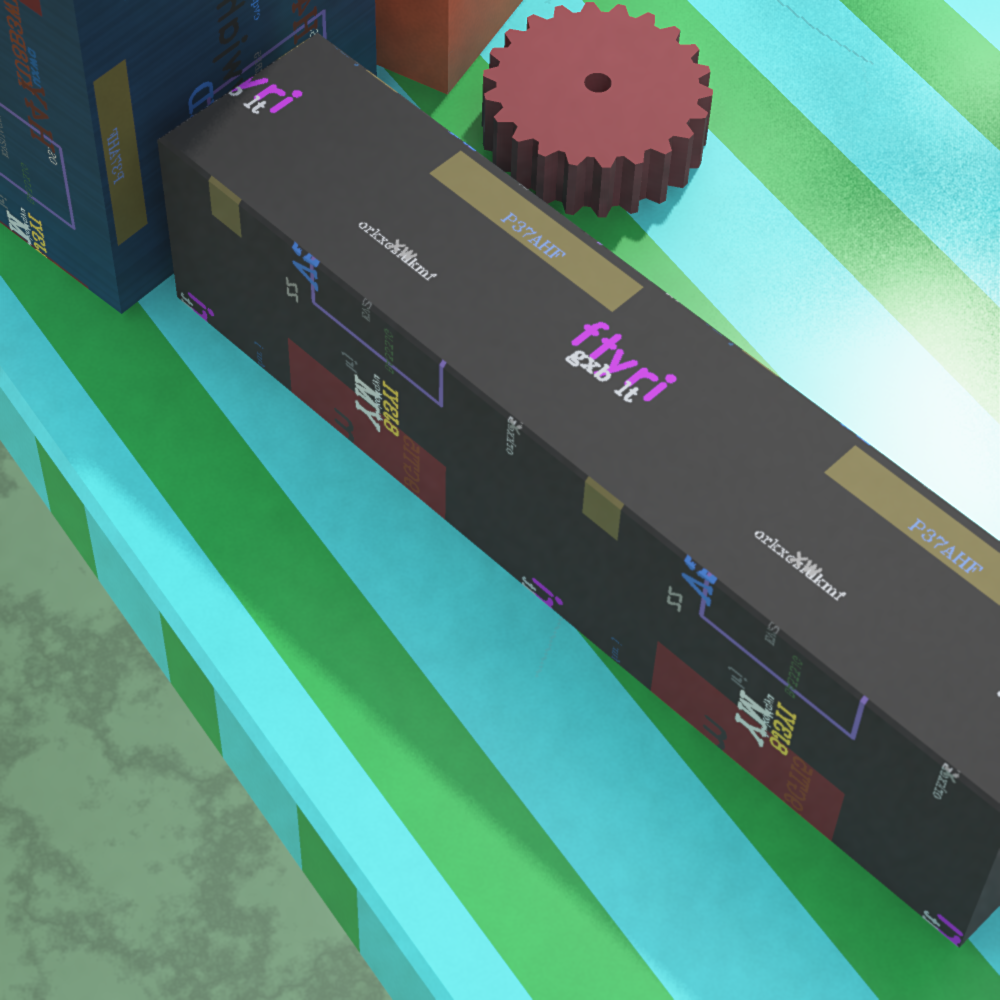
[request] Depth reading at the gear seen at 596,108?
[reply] It's about 51.4 cm away.
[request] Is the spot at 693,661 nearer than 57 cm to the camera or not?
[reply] yes
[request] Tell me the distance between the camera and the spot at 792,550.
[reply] Close to 41.2 cm.
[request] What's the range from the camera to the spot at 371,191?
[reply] The camera is 45.6 cm from the spot at 371,191.
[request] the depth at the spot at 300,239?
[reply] The camera is 44.9 cm from the spot at 300,239.
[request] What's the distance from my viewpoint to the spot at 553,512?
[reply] 43.6 cm.
